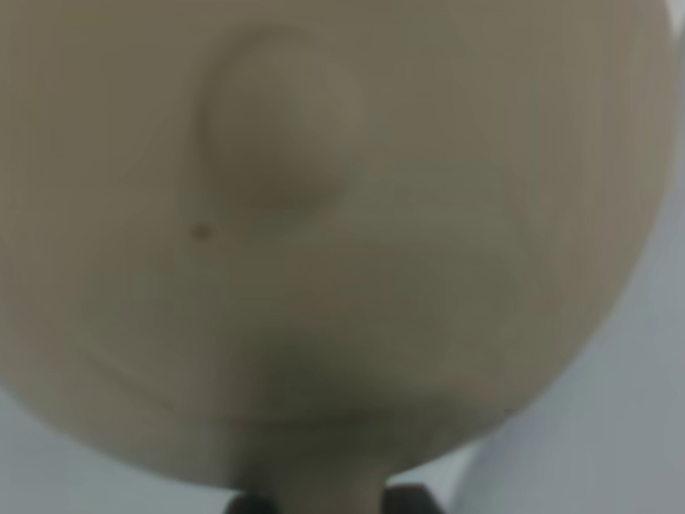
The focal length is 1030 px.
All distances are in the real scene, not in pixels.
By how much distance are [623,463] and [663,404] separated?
0.028m

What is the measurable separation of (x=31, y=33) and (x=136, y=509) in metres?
0.214

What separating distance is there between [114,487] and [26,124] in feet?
0.635

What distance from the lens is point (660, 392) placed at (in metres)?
0.415

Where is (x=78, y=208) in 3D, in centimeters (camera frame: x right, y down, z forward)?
(-3.9, -0.7, 15.2)

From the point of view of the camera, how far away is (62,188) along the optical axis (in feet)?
0.498

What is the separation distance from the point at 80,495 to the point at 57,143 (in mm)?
189

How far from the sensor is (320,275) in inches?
6.16

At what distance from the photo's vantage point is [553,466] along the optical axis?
0.439 m

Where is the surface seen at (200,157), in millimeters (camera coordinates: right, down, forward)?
(-21, -15, 155)

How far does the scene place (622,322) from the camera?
432 mm

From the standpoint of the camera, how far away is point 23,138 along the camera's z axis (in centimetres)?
15.2

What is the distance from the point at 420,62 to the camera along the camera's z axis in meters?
0.158

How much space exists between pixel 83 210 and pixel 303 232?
1.30 inches

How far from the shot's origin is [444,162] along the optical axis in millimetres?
159

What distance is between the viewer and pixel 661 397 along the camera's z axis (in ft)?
1.357

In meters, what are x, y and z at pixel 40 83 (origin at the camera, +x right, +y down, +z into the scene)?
(-0.044, -0.025, 0.151)

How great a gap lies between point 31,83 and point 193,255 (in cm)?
3.5
